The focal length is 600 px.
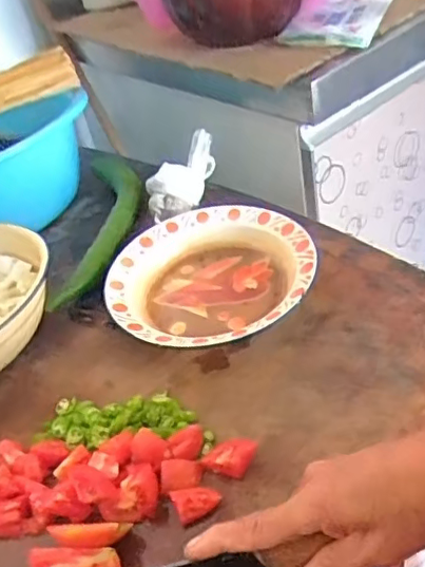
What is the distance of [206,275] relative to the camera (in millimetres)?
659

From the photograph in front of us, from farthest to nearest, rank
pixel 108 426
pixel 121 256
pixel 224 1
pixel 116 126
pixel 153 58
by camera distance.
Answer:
pixel 116 126 → pixel 153 58 → pixel 224 1 → pixel 121 256 → pixel 108 426

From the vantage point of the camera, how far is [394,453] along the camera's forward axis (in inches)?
12.17

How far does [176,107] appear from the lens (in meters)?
0.915

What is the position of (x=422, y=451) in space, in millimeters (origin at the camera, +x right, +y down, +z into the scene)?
(110, 88, 302)

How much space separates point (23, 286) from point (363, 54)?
45.9cm

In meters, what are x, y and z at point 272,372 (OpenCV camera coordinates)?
(0.055, 0.081, 0.540)

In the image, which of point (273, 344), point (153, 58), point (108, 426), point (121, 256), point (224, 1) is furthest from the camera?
point (153, 58)

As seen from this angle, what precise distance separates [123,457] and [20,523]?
0.097 meters

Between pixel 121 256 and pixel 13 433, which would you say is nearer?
pixel 13 433

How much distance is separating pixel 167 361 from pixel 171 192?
25.1 cm

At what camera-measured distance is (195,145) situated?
0.769m

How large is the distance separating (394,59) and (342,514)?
2.087 feet

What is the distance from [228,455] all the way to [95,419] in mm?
121

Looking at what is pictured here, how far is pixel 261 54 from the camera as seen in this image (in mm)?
746

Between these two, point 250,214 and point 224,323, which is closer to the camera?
point 224,323

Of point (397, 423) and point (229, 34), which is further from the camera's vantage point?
point (229, 34)

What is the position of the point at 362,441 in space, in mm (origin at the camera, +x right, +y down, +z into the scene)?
(121, 128, 470)

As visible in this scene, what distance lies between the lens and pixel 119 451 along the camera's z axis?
1.543ft

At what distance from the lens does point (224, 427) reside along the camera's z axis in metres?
0.503

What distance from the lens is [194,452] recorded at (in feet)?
1.570

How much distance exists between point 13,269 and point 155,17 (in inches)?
13.97

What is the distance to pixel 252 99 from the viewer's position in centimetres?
74.8
